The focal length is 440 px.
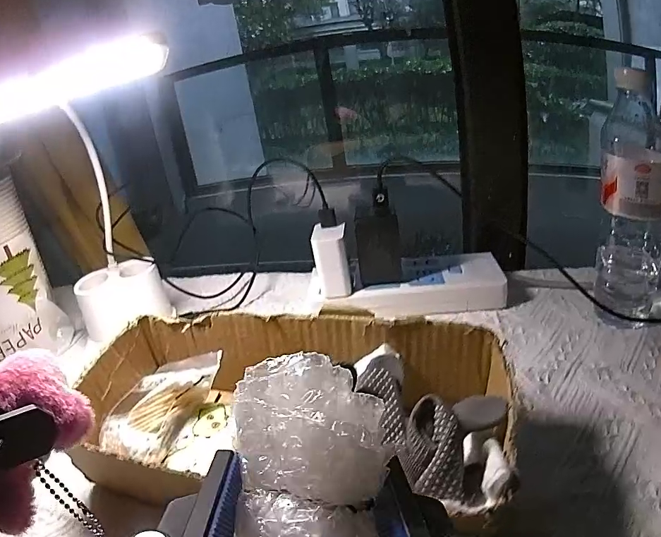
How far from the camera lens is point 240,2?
0.469 metres

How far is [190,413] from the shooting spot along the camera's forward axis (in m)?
0.264

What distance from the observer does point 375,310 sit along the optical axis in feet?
1.287

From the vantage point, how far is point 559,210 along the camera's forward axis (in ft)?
1.648

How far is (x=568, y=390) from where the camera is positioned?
0.897 feet

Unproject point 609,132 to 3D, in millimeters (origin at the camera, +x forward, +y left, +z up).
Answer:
(289, -224, 120)

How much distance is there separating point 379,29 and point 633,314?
41.0cm

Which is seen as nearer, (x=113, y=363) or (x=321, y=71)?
(x=113, y=363)

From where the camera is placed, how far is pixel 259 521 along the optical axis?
0.090 meters

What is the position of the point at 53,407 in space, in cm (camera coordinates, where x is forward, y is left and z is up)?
(12.7, 9.9, -4.6)

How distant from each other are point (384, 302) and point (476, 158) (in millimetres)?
206

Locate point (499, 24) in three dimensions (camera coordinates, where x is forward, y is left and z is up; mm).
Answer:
(385, -179, 266)

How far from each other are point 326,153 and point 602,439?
44.3 centimetres

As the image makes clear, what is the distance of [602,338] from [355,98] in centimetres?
38.2

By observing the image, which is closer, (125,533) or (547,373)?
(125,533)

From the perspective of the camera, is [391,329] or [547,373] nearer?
[391,329]

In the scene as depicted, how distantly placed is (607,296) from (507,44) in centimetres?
27.2

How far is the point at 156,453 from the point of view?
0.732 ft

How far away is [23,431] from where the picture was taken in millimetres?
112

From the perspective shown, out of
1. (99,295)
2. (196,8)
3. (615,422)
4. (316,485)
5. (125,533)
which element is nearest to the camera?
(316,485)

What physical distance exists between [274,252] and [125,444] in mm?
365

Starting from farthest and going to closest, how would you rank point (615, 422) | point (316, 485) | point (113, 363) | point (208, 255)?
1. point (208, 255)
2. point (113, 363)
3. point (615, 422)
4. point (316, 485)

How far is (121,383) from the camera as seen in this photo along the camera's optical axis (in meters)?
0.288
